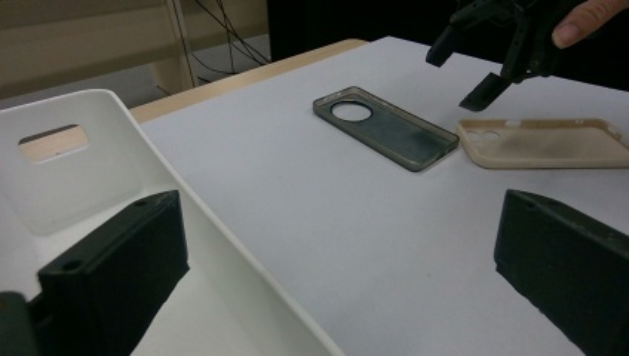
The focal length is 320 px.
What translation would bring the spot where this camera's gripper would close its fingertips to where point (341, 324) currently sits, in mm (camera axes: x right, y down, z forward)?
(8, 83, 85)

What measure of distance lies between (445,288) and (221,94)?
415 millimetres

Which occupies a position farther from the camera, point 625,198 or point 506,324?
point 625,198

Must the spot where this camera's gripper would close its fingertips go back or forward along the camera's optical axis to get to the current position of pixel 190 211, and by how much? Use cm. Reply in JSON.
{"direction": "forward", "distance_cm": 4.9}

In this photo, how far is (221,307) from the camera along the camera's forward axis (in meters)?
0.203

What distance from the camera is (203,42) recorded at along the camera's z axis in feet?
5.396

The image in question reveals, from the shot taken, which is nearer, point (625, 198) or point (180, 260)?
point (180, 260)

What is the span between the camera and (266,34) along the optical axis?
188.1 cm

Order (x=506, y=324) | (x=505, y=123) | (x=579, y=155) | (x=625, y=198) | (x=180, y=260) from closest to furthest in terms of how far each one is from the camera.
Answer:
(x=180, y=260) → (x=506, y=324) → (x=625, y=198) → (x=579, y=155) → (x=505, y=123)

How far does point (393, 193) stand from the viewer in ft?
0.963

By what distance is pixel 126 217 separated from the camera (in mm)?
71

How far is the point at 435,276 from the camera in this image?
22.6cm

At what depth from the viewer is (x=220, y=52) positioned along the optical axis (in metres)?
2.130

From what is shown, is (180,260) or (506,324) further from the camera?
(506,324)

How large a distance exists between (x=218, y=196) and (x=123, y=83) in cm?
227.3

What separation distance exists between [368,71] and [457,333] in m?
0.413

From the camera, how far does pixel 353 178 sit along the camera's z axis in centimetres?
31.0

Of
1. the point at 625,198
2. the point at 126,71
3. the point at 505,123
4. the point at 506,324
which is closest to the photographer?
the point at 506,324

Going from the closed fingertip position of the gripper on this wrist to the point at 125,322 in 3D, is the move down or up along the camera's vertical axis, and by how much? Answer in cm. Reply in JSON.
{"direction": "down", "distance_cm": 2.1}

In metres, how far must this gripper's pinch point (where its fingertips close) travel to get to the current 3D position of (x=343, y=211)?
0.164

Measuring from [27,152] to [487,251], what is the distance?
0.508 m

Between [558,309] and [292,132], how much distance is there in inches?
12.73

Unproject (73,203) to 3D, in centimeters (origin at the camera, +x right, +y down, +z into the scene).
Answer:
(-19.8, 2.1, 26.2)

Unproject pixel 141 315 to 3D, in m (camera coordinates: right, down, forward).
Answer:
(-0.037, 0.029, 0.069)

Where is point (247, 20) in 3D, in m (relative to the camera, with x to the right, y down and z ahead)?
(-0.359, -0.846, 1.710)

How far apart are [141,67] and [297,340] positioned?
8.472 feet

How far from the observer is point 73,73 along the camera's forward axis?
1.358 metres
